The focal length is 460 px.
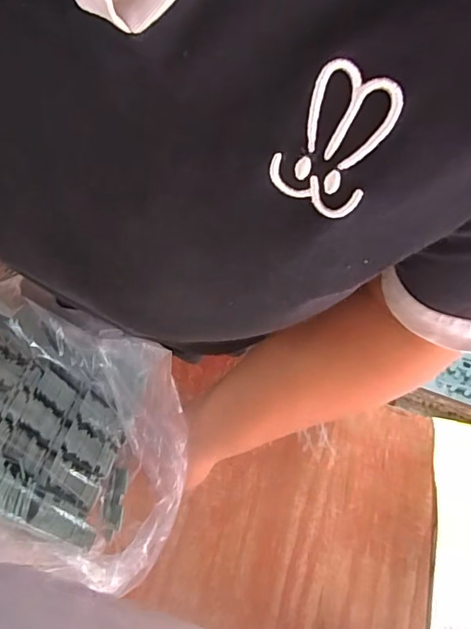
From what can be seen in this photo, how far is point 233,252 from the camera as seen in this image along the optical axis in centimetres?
16.7

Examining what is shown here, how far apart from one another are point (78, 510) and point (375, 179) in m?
0.347

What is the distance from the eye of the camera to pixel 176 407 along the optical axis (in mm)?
377

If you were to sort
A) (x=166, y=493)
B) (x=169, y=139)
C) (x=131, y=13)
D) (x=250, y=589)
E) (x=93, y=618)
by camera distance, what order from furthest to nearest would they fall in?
(x=250, y=589) → (x=166, y=493) → (x=93, y=618) → (x=169, y=139) → (x=131, y=13)

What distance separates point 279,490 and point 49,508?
246 millimetres

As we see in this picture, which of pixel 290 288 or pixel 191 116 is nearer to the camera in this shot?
pixel 191 116

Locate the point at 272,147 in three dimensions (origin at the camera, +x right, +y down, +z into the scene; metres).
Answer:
(0.011, -0.052, 0.143)

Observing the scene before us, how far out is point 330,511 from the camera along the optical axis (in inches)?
19.98

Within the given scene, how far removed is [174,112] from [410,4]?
0.228 feet

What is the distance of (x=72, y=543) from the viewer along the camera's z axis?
0.355 meters

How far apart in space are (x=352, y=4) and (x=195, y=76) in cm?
4.6

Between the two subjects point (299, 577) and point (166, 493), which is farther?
point (299, 577)

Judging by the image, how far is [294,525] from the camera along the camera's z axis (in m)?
0.497

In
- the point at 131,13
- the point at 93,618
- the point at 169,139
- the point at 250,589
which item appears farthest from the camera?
the point at 250,589

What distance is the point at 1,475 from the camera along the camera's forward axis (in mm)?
354

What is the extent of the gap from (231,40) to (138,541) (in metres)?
0.347

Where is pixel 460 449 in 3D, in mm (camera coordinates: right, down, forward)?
(245, 148, 552)

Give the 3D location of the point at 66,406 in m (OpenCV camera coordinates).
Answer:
(-0.154, 0.083, 0.400)

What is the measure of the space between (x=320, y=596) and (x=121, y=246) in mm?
450

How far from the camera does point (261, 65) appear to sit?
130mm

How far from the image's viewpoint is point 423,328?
0.261 meters

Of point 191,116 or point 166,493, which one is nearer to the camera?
point 191,116

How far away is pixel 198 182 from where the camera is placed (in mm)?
154
